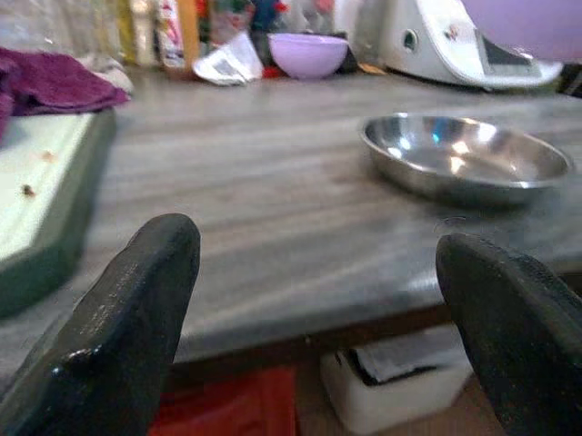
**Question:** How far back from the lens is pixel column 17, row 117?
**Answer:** 30.2 cm

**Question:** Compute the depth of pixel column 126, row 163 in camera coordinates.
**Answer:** 29.0 cm

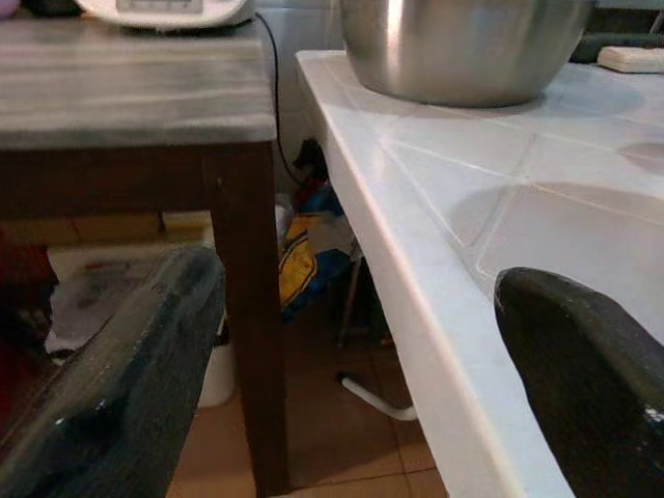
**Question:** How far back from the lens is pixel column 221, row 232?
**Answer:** 40.8 cm

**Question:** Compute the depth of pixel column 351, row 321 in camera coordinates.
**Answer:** 105.5 cm

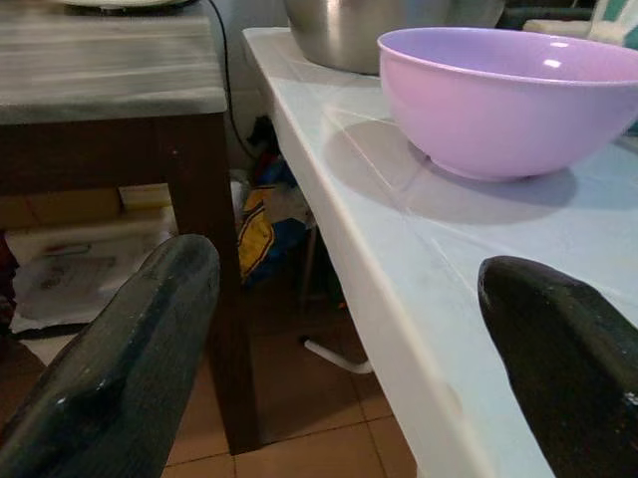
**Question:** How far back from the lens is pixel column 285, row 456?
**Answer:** 81.0 cm

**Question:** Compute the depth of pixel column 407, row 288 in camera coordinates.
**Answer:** 15.9 cm

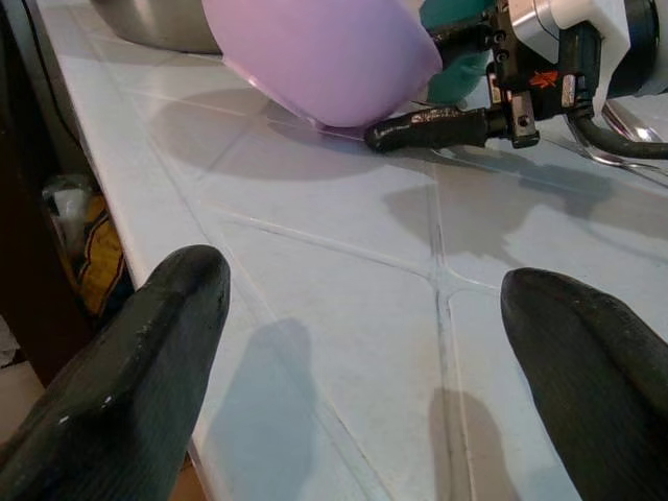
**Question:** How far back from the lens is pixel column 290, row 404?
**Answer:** 11.2 cm

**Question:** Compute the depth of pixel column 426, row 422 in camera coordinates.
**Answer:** 11.1 cm

